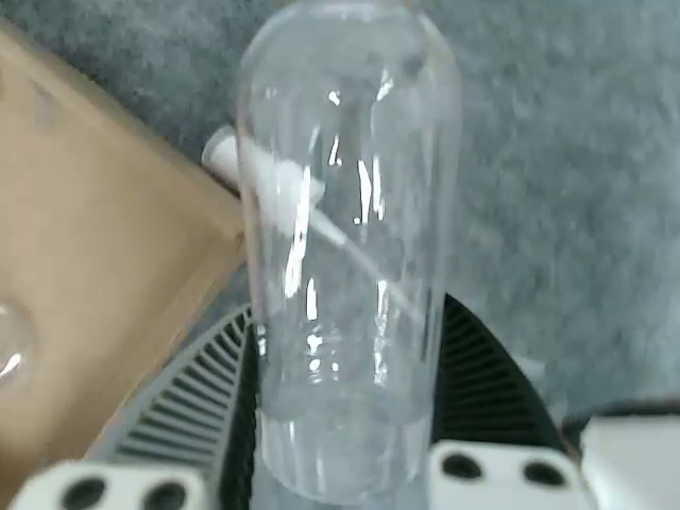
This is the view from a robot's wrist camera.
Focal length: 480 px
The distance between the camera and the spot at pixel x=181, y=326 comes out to eighteen centimetres.
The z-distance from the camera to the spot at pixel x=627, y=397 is eighteen centimetres.
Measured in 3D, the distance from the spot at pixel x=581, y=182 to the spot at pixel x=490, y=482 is thirteen centimetres.
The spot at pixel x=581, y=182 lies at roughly seventeen centimetres from the camera.
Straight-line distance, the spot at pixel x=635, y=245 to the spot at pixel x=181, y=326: seventeen centimetres.
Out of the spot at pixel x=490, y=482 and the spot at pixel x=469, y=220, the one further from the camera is the spot at pixel x=469, y=220.
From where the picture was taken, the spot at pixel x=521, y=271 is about eighteen centimetres away.
